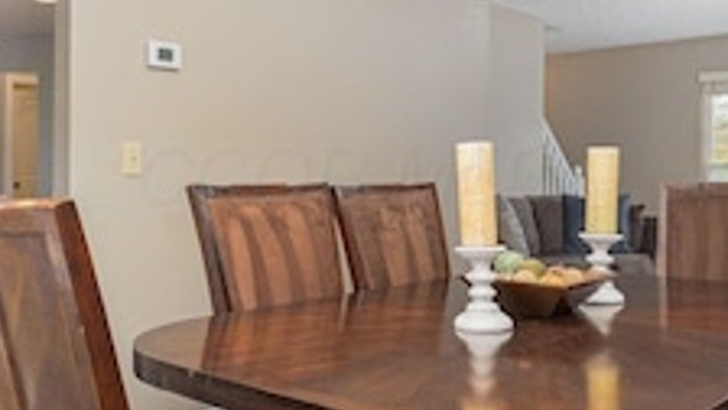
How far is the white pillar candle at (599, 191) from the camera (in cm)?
208.8
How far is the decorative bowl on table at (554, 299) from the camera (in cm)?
185.5
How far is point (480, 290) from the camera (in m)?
1.699
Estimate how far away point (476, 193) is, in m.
1.688
